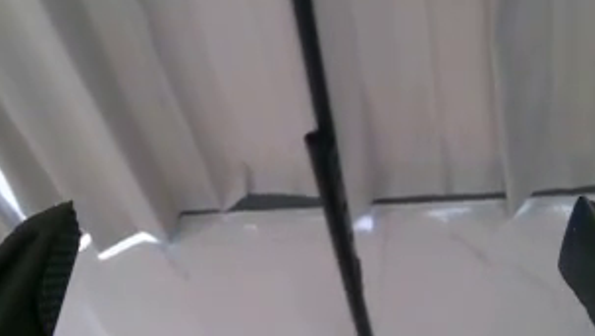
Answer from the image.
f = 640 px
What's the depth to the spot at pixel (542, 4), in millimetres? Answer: 1330 millimetres
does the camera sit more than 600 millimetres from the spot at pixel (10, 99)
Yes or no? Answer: yes
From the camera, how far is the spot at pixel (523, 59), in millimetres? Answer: 1396 millimetres
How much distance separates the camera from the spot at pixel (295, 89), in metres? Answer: 1.485 metres
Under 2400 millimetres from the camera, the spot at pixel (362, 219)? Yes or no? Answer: yes
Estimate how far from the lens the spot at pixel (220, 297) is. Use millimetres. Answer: 1563 millimetres
